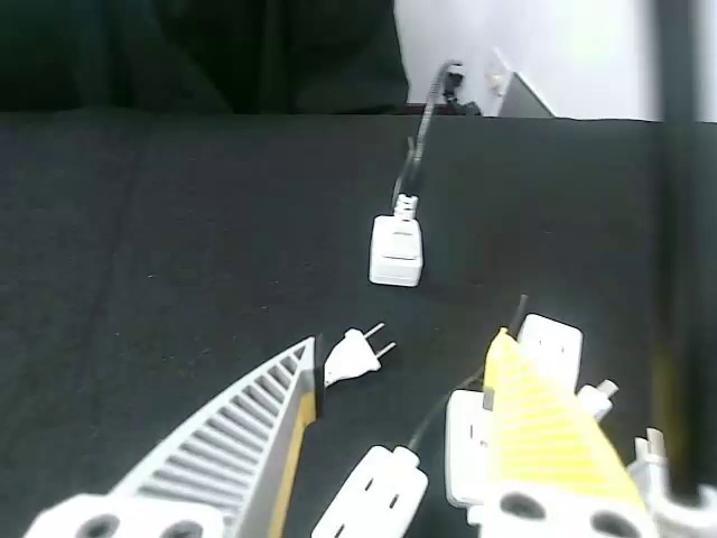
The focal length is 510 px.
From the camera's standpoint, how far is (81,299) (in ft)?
0.94

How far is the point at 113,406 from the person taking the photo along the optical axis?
24.4 cm

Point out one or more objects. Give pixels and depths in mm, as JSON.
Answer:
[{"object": "white outlet socket", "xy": [375, 506], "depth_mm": 206}, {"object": "loose white plug", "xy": [352, 354], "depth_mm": 262}]

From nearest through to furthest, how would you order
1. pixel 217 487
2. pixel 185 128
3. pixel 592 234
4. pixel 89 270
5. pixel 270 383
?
pixel 217 487 → pixel 270 383 → pixel 89 270 → pixel 592 234 → pixel 185 128

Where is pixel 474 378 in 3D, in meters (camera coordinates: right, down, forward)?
(0.069, 0.062, 0.274)

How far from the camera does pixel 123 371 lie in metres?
0.26

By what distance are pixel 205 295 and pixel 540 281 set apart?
211mm

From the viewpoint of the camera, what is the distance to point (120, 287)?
0.29 meters

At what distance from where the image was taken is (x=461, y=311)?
12.10 inches

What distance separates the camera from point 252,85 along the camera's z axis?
48.3 cm

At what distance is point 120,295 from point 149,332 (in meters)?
0.03

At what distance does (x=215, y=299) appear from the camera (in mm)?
295

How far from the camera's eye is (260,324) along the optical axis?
285mm

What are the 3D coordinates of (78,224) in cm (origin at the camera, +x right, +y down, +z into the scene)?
(-17.0, -2.4, 32.6)

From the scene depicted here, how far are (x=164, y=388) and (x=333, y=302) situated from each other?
0.10m

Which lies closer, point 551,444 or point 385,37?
point 551,444

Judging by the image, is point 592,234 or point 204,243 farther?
point 592,234

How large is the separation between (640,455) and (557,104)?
111.7cm
